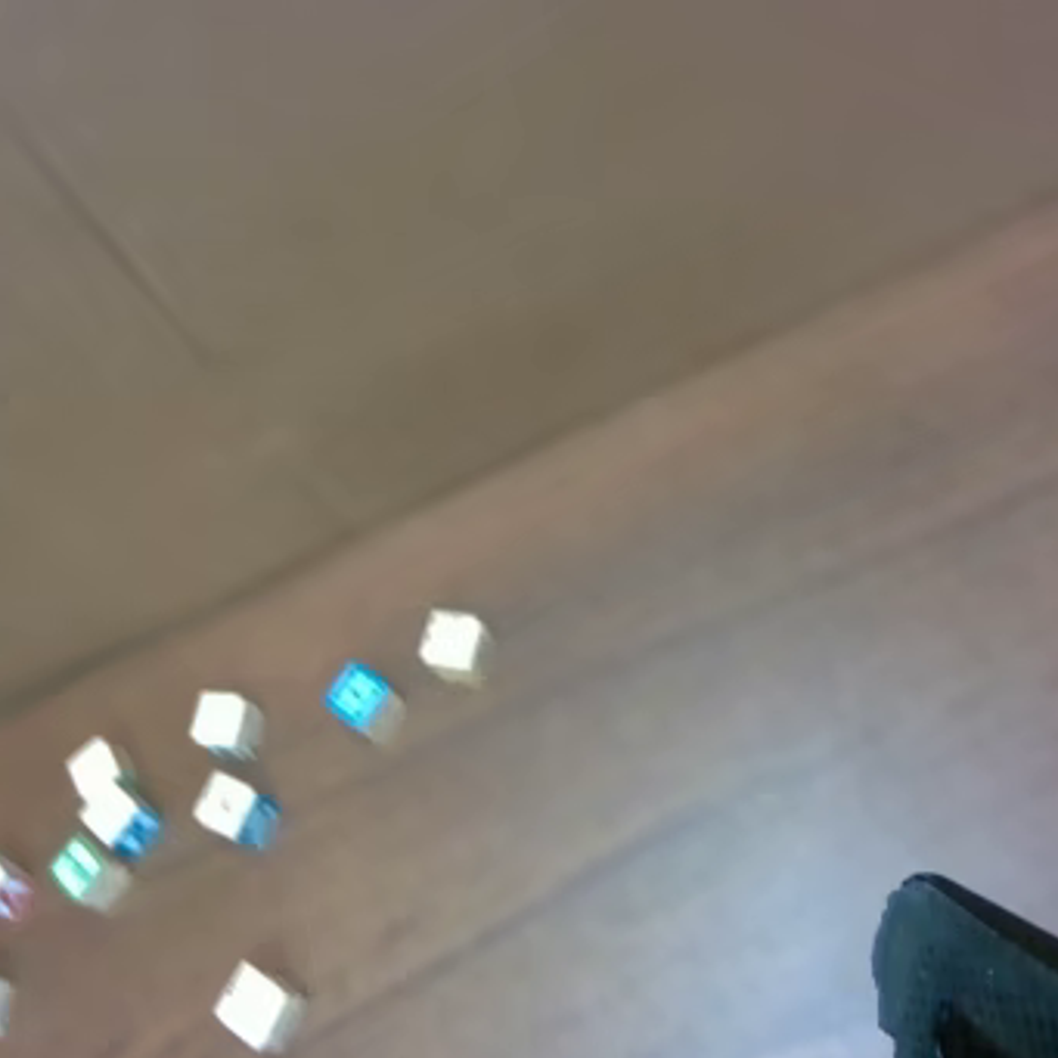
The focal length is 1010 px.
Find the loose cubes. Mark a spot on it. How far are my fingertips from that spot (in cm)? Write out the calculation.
Where the fingertips would meet: pixel (395, 924), depth ≈ 9.5 cm
Loose cubes: pixel (255, 1000), depth ≈ 52.6 cm
Ahead = object depth − fingertip depth = 52.6 − 9.5 = 43.1 cm
Right of the fingertips ≈ -7.4 cm
Down from the fingertips ≈ 19.9 cm
Straight-line distance = √(ahead² + right² + down²) = √(43.1² + (-7.4)² + 19.9²) = 48.0 cm
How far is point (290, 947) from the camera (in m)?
0.56
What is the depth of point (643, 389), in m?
0.64
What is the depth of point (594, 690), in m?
0.57
